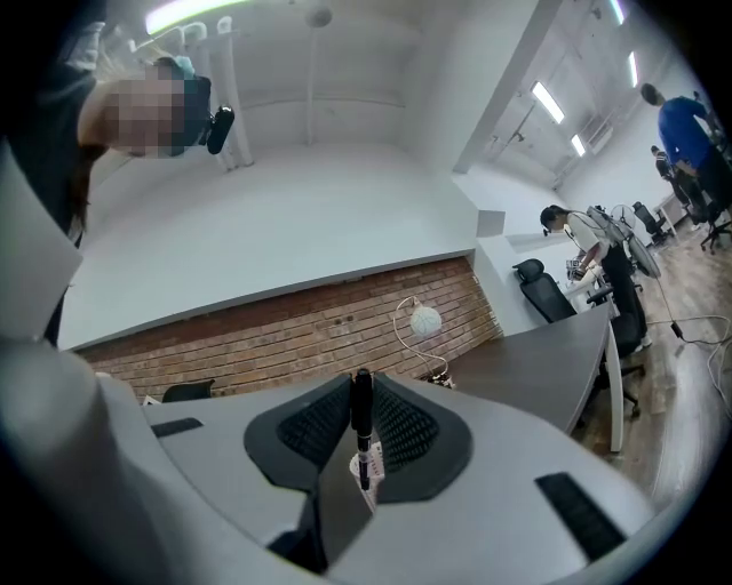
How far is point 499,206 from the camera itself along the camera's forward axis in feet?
4.022

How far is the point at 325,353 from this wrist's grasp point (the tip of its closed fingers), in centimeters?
86.9

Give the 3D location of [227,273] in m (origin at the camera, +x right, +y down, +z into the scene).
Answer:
(-0.809, -0.091, 0.846)

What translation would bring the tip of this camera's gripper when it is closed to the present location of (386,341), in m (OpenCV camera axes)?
(0.123, 0.248, 0.868)

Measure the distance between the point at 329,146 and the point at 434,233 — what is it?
1.541m

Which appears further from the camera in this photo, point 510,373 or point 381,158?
point 381,158

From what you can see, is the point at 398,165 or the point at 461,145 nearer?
the point at 461,145

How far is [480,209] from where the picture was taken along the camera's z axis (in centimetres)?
111.3

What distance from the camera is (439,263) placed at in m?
1.285

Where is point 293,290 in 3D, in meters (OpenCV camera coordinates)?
(-0.417, 0.009, 0.947)

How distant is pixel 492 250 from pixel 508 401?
1.245m

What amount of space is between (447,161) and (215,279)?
6.737 feet

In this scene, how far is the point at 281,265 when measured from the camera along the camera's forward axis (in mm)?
920

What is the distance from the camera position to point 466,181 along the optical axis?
4.255 ft

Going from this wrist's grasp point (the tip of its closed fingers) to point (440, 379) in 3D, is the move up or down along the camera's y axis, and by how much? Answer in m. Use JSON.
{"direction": "down", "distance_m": 0.319}

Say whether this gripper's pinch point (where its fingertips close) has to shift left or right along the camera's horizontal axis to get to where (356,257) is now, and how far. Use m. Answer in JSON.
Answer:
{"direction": "left", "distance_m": 0.051}

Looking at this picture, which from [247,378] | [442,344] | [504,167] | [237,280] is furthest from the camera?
[504,167]

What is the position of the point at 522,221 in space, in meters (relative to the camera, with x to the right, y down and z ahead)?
(1.979, -0.867, 1.664)

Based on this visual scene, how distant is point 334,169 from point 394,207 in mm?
696

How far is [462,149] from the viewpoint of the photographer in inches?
43.72

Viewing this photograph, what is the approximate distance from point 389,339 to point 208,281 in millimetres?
1126

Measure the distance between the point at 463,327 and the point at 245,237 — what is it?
5.180 feet

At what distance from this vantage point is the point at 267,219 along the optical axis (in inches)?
40.99

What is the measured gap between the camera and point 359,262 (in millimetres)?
1004

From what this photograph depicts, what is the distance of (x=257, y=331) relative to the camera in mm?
878

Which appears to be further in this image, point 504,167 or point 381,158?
point 504,167

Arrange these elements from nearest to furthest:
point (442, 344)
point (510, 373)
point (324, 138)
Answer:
1. point (510, 373)
2. point (442, 344)
3. point (324, 138)
